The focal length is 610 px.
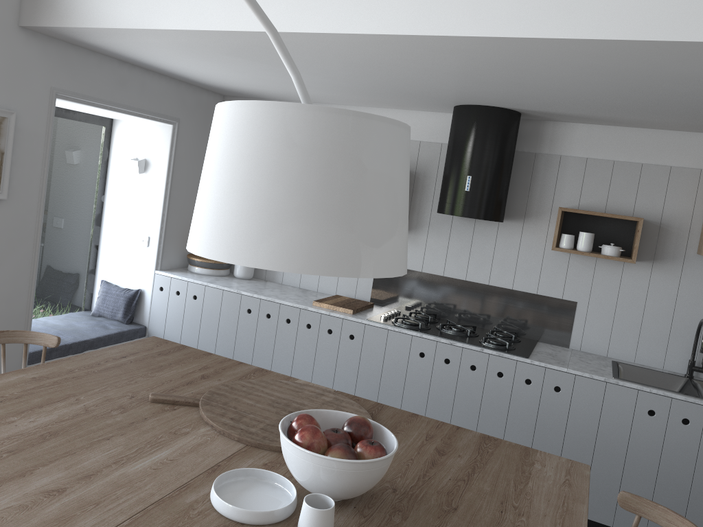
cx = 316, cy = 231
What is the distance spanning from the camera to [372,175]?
3.51 feet

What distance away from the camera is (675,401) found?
3070mm

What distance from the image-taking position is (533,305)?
3.89 meters

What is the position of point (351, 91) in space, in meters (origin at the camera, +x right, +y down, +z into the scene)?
(0.21, -0.87, 3.80)

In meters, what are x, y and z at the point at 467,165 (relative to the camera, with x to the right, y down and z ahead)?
(0.91, -0.39, 3.66)

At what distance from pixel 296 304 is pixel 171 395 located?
196 centimetres

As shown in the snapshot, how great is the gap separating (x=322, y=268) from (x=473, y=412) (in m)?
2.81

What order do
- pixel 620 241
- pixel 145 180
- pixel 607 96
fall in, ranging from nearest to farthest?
pixel 607 96
pixel 620 241
pixel 145 180

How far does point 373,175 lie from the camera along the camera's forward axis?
1074mm

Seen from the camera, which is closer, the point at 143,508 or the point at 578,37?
the point at 143,508

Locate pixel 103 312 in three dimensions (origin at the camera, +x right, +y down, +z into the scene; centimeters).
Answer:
(-159, 61, 453)

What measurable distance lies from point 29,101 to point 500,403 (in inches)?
123

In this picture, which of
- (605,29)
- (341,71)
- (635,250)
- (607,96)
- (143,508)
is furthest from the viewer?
(635,250)

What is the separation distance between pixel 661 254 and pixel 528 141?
104 centimetres

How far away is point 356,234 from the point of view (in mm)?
1055

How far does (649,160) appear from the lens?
3.62 m

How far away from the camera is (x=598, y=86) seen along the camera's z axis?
2.68 metres

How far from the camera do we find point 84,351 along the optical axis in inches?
157

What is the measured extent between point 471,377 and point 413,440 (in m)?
1.60

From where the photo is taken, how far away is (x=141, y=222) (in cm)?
455

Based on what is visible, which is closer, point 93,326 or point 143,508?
point 143,508

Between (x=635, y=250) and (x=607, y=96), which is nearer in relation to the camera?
(x=607, y=96)

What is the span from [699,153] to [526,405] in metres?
1.77
